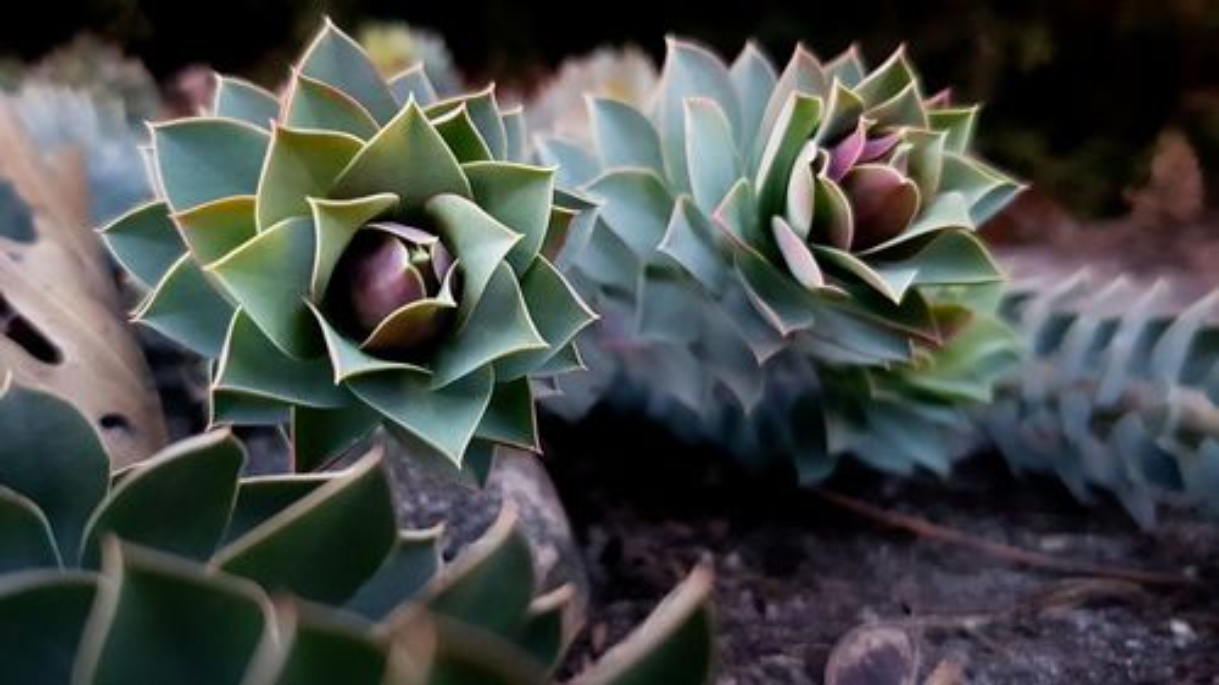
For the thick fleshy leaf located at (320, 537) versus the second succulent rosette located at (357, 259), closer to the camera is the thick fleshy leaf.
For the point at (184, 535) versus the point at (549, 225), closer to the camera is the point at (184, 535).
The 3D distance between the thick fleshy leaf located at (320, 537) and the second succulent rosette located at (357, 259) comes to 2.3 inches.
The range from the camera to the point at (57, 418) is 10.0 inches.
The point at (549, 225) and the point at (184, 535) are 2.8 inches apart.
